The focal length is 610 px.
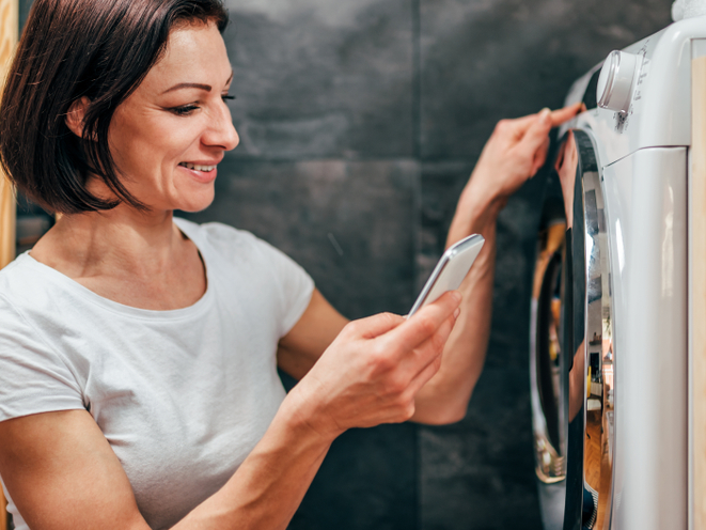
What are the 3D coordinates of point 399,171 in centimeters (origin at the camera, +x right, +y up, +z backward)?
(10, 19, -123)

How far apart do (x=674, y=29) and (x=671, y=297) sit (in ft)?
0.91

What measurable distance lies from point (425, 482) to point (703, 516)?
0.75 metres

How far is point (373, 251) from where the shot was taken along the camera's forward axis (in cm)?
124

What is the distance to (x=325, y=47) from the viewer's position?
4.01ft

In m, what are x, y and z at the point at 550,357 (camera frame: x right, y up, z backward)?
(0.36, -0.17, -1.11)

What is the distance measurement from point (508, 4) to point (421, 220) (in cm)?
45

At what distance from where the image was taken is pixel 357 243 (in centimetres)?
125

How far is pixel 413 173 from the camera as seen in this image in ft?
4.01

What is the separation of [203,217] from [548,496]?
837 millimetres

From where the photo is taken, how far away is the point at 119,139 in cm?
82

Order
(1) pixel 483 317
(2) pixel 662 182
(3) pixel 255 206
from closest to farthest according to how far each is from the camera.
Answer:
(2) pixel 662 182
(1) pixel 483 317
(3) pixel 255 206

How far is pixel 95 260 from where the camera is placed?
0.86 meters

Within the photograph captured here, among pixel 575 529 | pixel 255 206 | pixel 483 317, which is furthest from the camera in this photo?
pixel 255 206

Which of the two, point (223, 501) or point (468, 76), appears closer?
point (223, 501)

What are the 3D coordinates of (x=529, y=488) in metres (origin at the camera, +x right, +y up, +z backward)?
(0.35, -0.45, -1.23)

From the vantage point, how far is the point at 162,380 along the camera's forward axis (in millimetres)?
839

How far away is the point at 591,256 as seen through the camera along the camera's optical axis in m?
0.69

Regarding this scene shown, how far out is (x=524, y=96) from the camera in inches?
46.4

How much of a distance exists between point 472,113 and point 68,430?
2.88 feet

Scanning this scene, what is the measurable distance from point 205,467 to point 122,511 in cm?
13

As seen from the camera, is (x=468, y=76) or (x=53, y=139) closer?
(x=53, y=139)
